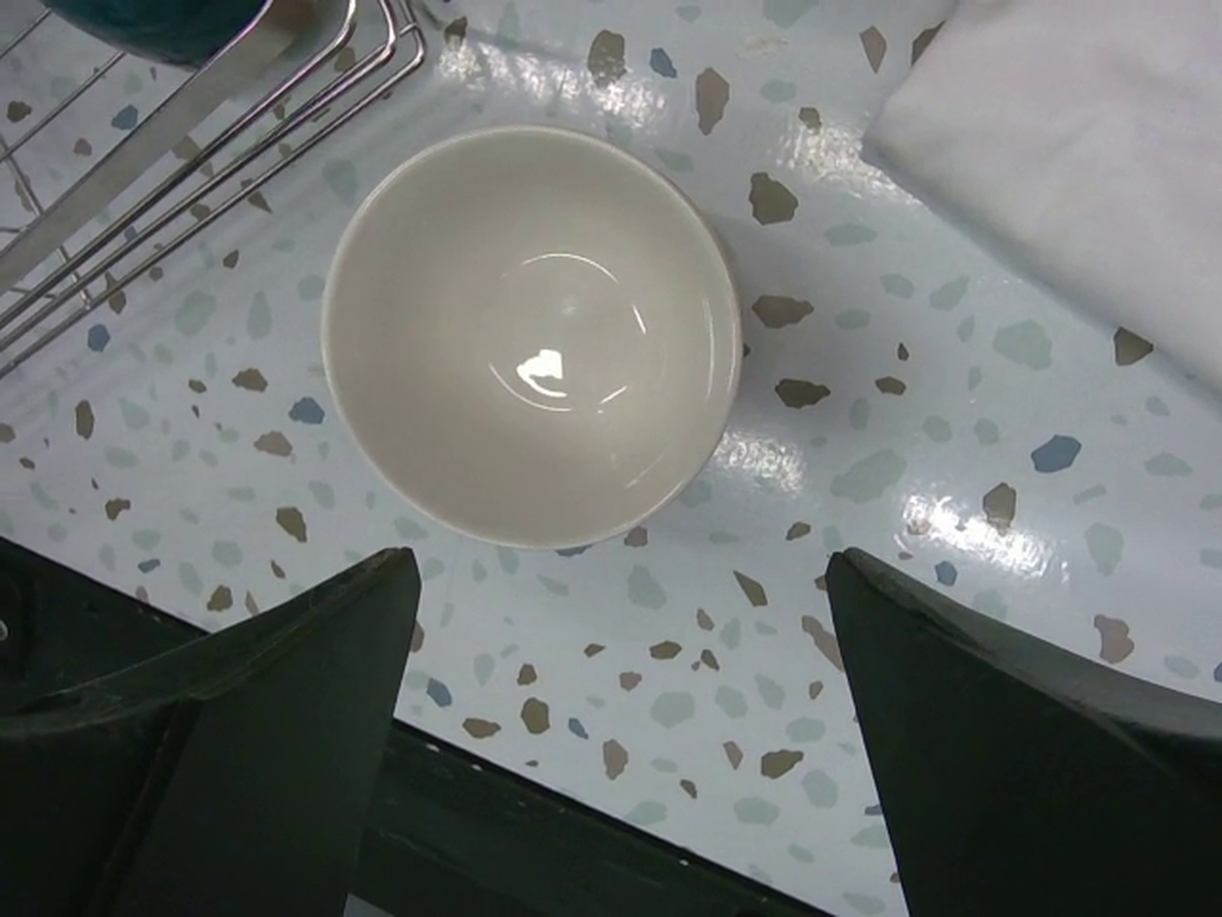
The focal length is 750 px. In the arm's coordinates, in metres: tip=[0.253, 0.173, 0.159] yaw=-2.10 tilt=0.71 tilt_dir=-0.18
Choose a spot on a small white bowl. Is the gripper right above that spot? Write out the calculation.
Small white bowl: pixel (531, 335)
Where the gripper would land: (686, 487)
Gap right in the picture ~ -0.066 m
Gap up in the picture ~ 0.039 m
Picture right, in the arm's axes = (cos(yaw), sin(yaw)) = (cos(-2.10), sin(-2.10)) = (-0.505, -0.863)
Picture up, in the arm's axes = (-sin(yaw), cos(yaw)) = (0.863, -0.505)
Move = gap right * picture right + gap up * picture up = -0.066 * (-0.505, -0.863) + 0.039 * (0.863, -0.505) = (0.067, 0.037) m
Target = tip + move = (0.253, 0.173) + (0.067, 0.037) = (0.320, 0.210) m
Distance to move = sqrt(0.067**2 + 0.037**2) = 0.077 m
Lined up (within 0.02 m)? 0.077 >= 0.02, so no
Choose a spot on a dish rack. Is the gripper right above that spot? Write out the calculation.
Dish rack: pixel (201, 157)
Where the gripper would land: (686, 487)
Gap right in the picture ~ -0.182 m
Gap up in the picture ~ 0.102 m
Picture right, in the arm's axes = (cos(yaw), sin(yaw)) = (cos(-2.10), sin(-2.10)) = (-0.505, -0.863)
Picture up, in the arm's axes = (-sin(yaw), cos(yaw)) = (0.863, -0.505)
Move = gap right * picture right + gap up * picture up = -0.182 * (-0.505, -0.863) + 0.102 * (0.863, -0.505) = (0.180, 0.106) m
Target = tip + move = (0.253, 0.173) + (0.180, 0.106) = (0.433, 0.279) m
Distance to move = sqrt(0.180**2 + 0.106**2) = 0.209 m
Lined up (within 0.02 m)? 0.209 >= 0.02, so no
